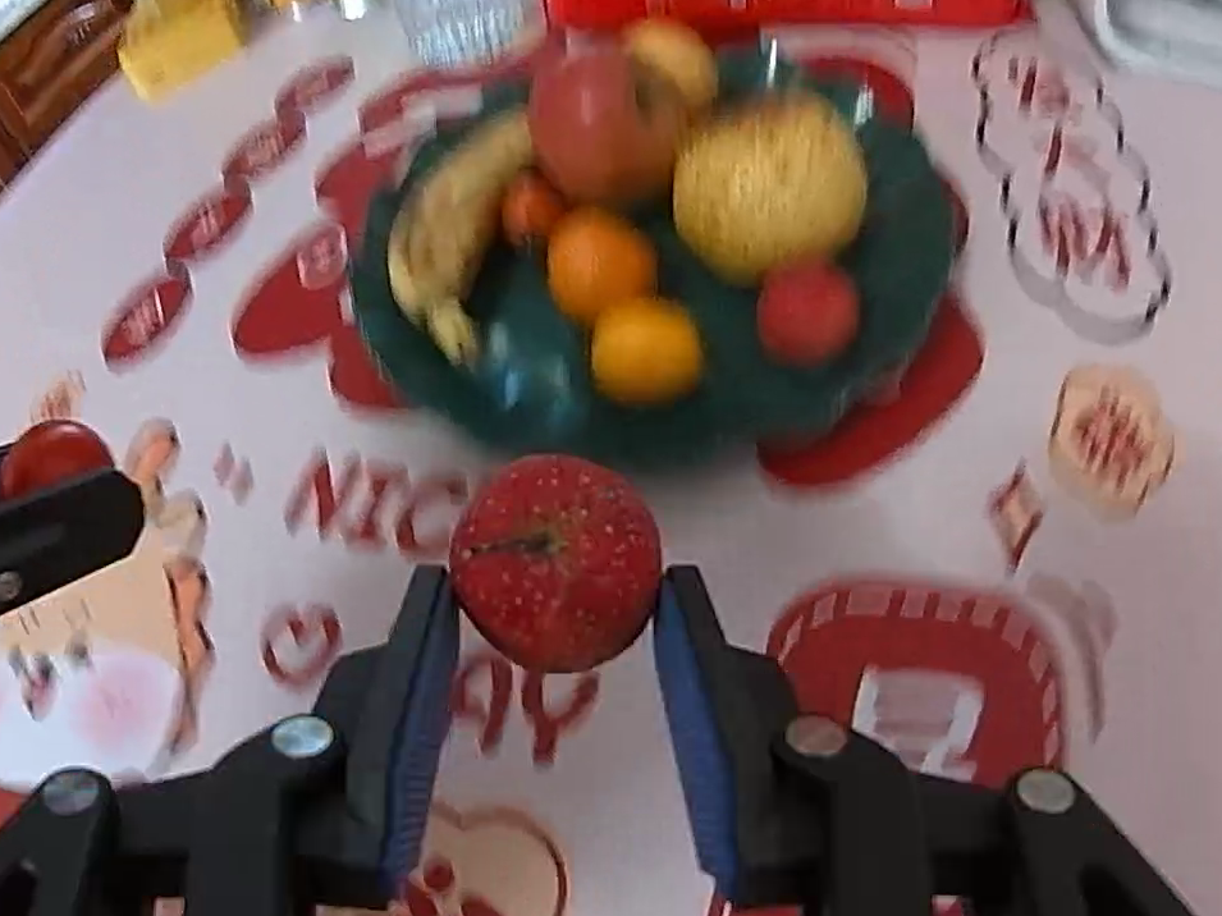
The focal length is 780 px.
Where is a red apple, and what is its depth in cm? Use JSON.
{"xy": [555, 563], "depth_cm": 11.2}
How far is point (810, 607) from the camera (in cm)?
21.0
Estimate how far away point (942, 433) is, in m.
0.232
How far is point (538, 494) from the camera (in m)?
0.118
